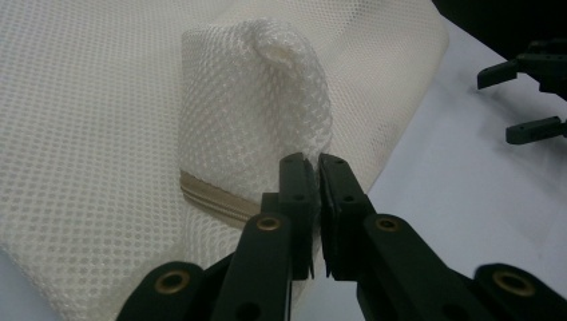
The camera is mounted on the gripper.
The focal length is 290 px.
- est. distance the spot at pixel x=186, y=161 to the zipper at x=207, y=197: 1.1 inches.
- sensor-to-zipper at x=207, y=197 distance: 5.9 inches.
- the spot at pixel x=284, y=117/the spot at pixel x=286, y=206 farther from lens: The spot at pixel x=284, y=117.
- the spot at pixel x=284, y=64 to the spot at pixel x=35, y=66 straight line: 6.3 inches.
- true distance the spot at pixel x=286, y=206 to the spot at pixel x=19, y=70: 7.6 inches.
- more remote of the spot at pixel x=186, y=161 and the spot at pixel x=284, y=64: The spot at pixel x=186, y=161.
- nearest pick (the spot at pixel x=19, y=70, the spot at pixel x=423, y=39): The spot at pixel x=19, y=70.
